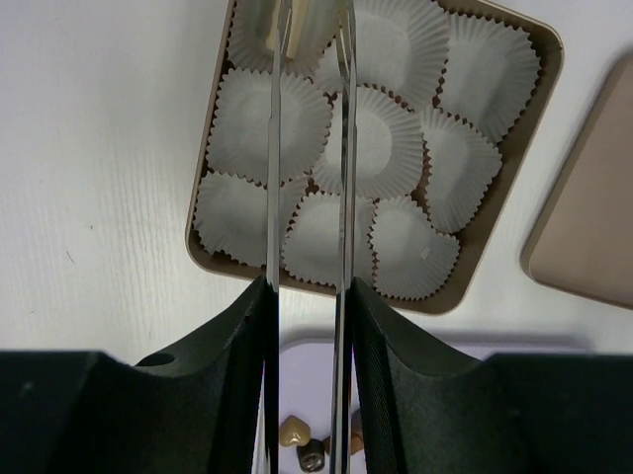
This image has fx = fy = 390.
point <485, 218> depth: 10.1 inches
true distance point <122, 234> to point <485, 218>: 9.9 inches
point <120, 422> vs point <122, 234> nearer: point <120, 422>
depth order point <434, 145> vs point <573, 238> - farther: point <573, 238>
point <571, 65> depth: 10.8 inches
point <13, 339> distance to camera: 11.5 inches
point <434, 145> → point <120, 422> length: 10.8 inches
